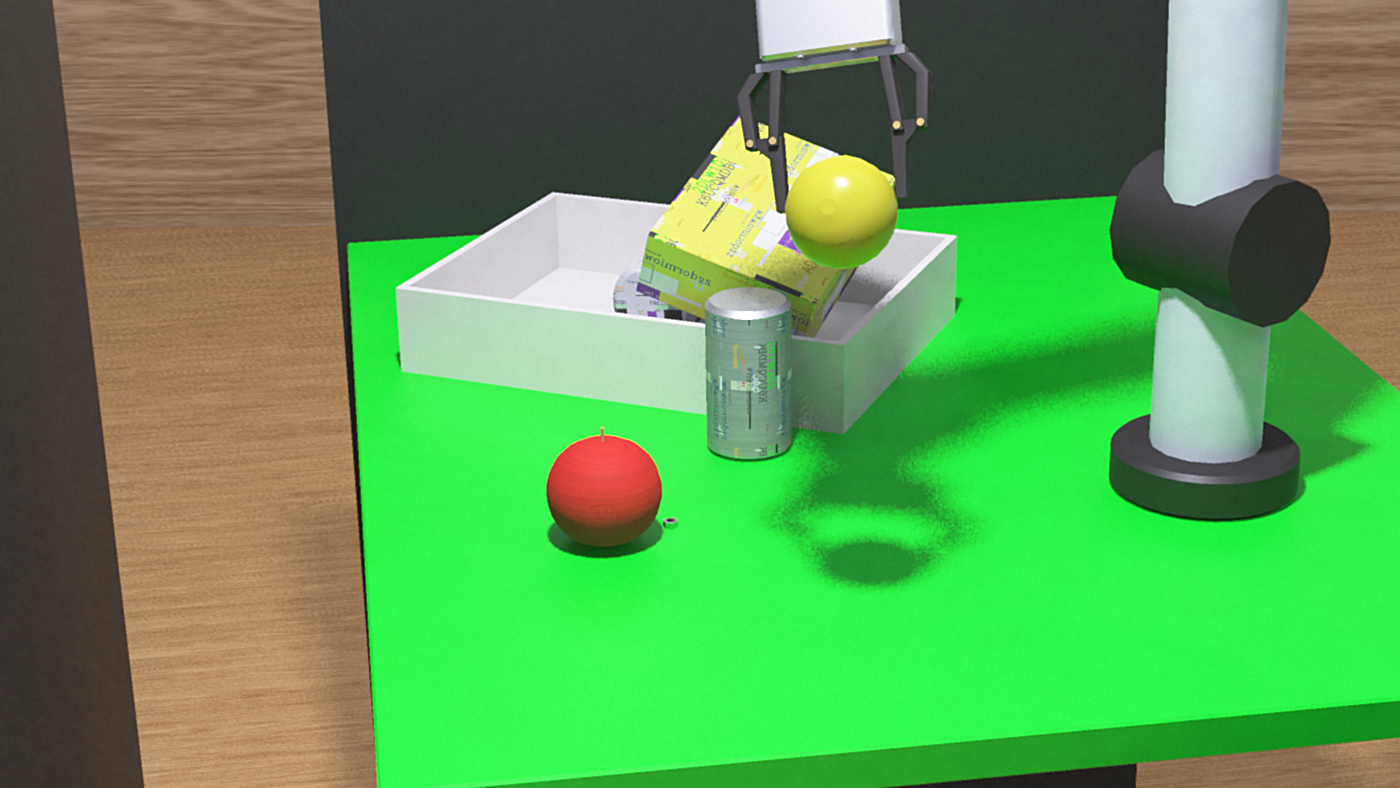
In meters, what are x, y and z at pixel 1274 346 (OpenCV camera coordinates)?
(0.497, -0.041, 2.027)

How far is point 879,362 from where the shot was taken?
1.922m

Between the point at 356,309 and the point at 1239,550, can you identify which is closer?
the point at 1239,550

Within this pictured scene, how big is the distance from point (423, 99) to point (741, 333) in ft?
2.169

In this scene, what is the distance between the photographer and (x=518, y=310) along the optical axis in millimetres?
1936

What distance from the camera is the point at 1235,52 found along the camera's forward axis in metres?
1.590

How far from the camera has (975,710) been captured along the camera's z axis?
1440 mm

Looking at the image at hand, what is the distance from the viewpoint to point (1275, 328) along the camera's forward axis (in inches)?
81.47

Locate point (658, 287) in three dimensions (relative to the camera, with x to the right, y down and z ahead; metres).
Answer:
(-0.034, -0.086, 1.901)

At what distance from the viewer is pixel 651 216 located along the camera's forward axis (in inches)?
86.30

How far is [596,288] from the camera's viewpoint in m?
2.191

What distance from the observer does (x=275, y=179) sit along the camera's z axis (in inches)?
211.97

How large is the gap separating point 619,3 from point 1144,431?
79.2 cm

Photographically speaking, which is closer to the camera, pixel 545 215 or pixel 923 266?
pixel 923 266

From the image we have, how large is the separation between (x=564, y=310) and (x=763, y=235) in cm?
17.4

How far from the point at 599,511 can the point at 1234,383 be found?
465 millimetres

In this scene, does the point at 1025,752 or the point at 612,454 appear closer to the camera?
the point at 1025,752
